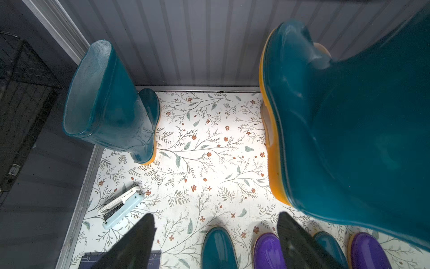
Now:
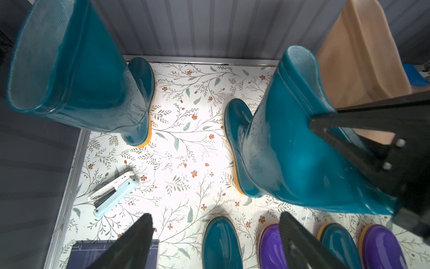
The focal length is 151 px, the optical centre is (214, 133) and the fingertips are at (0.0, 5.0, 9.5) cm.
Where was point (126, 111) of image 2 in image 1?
[137, 134]
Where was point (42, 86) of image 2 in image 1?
[84, 117]
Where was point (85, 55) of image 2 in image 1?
[113, 93]
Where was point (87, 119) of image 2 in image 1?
[110, 141]
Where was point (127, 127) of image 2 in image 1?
[137, 147]
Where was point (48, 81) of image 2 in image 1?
[90, 114]
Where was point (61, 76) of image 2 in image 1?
[98, 109]
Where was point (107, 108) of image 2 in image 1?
[124, 131]
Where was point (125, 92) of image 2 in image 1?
[137, 118]
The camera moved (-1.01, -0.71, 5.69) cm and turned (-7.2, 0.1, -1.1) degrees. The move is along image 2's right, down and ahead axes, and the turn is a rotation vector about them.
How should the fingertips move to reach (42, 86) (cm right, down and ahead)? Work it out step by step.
In image 1: (84, 117)
Lens distortion: small
With the camera's turn undone = (84, 117) rotated by (7.2, -0.1, 1.1) degrees = (81, 95)
Shift in x = 81 − 42 = 39 px
Pixels from centre = 81 − 214 = -133 px
Depth = (focal length × move right − pixels from centre × move ahead) / shift = (151 × (-1.01) − (-133) × 5.69) / 39 = (-152.51 − (-756.77)) / 39 = 604.26 / 39 = 15.5 cm
Right of the camera ≈ -17.8 cm
Down from the camera ≈ -4.6 cm
Offset = (right, down, depth) − fingertips = (-17.8, -4.6, 15.5) − (0.0, 5.0, 9.5) = (-17.8, -9.6, 6.0) cm
Would closing now pinch that exact spot? no
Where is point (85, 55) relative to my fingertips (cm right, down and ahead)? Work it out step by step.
In image 1: (113, 93)
Lens distortion: small
With the camera's turn undone = (113, 93) rotated by (7.2, -0.1, 1.1) degrees = (109, 70)
Shift in x = 109 − 85 = 24 px
Pixels from centre = 109 − 214 = -105 px
Depth = (focal length × move right − pixels from centre × move ahead) / shift = (151 × (-1.01) − (-105) × 5.69) / 24 = (-152.51 − (-597.45)) / 24 = 444.94 / 24 = 18.5 cm
Right of the camera ≈ -15.9 cm
Down from the camera ≈ -9.0 cm
Offset = (right, down, depth) − fingertips = (-15.9, -9.0, 18.5) − (0.0, 5.0, 9.5) = (-15.9, -14.0, 9.0) cm
Would closing now pinch that exact spot? no
